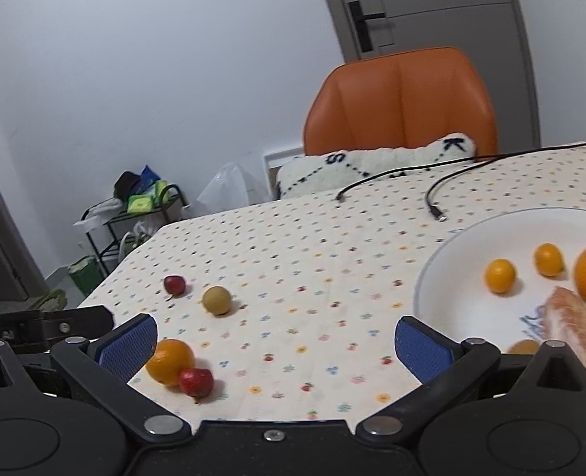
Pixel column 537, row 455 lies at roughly 0.04 m from the camera.
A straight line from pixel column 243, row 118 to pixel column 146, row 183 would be 0.62 m long.
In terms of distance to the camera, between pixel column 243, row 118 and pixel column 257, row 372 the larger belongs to pixel column 243, row 118.
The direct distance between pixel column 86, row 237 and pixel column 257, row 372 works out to 2.09 m.
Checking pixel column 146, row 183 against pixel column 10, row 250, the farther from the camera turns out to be pixel column 10, row 250.
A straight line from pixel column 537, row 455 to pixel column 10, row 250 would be 2.99 m long.
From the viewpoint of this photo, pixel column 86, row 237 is 1.97 m away.
